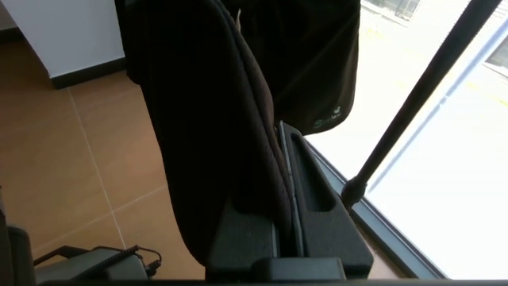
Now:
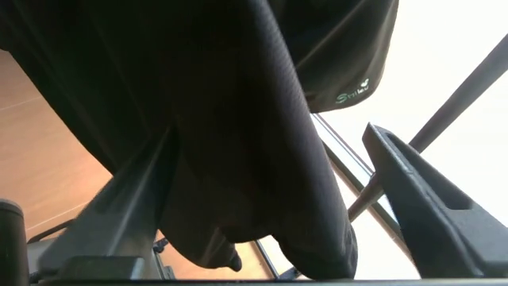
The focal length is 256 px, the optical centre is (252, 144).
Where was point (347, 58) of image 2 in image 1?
[320, 90]
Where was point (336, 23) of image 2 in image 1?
[310, 62]
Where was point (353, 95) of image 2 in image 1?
[328, 121]
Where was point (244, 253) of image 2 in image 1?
hidden
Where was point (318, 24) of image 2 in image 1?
[295, 63]
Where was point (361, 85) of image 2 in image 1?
[334, 112]
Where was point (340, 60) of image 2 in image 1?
[315, 92]
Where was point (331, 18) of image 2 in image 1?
[305, 58]
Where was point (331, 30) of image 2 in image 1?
[306, 68]
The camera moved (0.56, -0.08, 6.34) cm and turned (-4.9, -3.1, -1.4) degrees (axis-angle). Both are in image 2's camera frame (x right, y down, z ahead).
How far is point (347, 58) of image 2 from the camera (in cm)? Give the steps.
Match in image 1: (320, 90)
Lens distortion: small
Corrected for the turn = (320, 90) rotated by (4.9, 3.1, 1.4) degrees = (338, 67)
Parallax in x = 338 - 347 = -9 px, too small to triangulate
Depth ≈ 46.4 cm
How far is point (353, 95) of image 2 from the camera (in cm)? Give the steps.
Match in image 1: (328, 121)
Lens distortion: small
Corrected for the turn = (328, 121) rotated by (4.9, 3.1, 1.4) degrees = (345, 100)
Parallax in x = 345 - 353 = -8 px, too small to triangulate
Depth ≈ 54.7 cm
